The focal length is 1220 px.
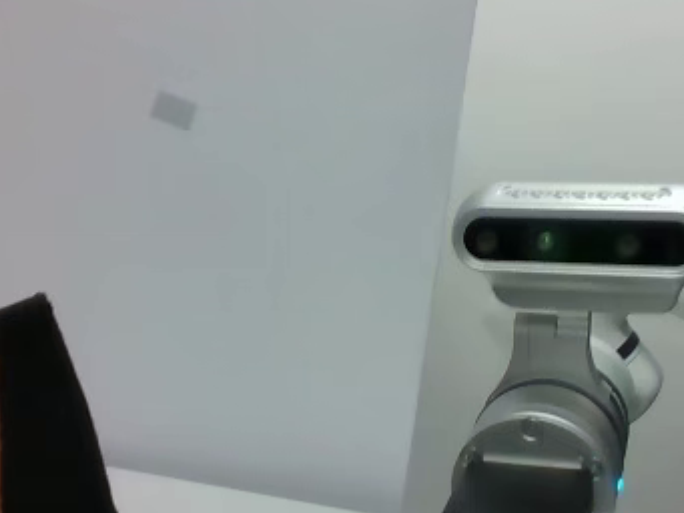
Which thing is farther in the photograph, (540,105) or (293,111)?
(540,105)

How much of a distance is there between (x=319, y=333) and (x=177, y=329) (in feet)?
0.36

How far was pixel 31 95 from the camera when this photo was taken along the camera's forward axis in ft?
3.00

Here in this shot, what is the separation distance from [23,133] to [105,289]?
132mm

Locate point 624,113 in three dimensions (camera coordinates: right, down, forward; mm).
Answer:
(403, -205, 1764)

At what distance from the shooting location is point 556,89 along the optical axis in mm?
1768

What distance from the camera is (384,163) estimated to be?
0.90 m

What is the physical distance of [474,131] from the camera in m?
1.79

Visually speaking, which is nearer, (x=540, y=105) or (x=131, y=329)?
(x=131, y=329)

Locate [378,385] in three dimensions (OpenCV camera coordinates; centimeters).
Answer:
(2.7, 9.7, 91.4)

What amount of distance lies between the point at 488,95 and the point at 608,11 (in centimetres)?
20.1

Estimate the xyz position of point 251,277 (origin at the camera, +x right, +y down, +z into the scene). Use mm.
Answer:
(-68, 16, 913)

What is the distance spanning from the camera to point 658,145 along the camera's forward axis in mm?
1765

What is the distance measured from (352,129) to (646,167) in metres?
0.98

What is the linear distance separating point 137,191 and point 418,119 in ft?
0.71

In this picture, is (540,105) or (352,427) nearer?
(352,427)

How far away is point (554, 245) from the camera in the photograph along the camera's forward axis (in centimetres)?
33.9

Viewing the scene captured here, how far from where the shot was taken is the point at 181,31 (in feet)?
2.94

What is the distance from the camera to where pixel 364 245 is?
2.963 ft

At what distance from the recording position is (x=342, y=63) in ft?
2.92

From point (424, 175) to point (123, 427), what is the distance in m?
0.30
